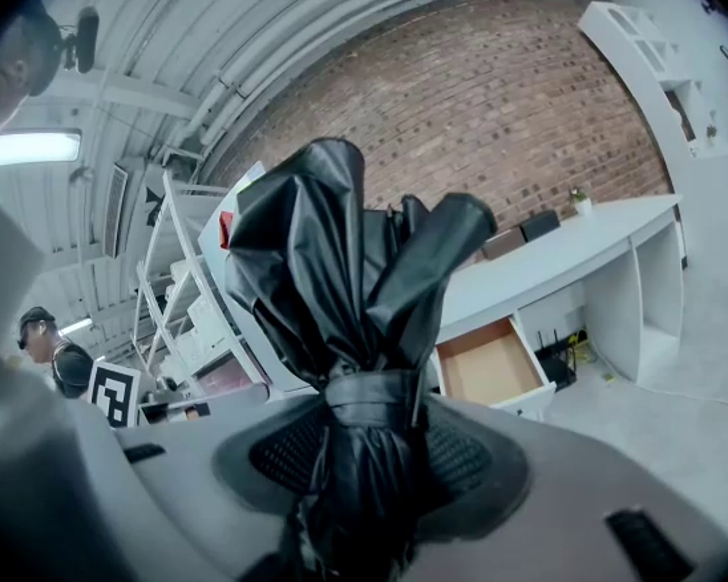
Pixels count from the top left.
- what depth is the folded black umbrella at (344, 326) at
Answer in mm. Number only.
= 86
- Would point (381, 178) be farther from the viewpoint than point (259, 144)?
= Nope.
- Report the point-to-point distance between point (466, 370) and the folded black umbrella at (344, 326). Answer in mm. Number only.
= 723
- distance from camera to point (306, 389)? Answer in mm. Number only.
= 787
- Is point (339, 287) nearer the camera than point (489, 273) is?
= Yep.
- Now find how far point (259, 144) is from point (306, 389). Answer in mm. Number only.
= 1700
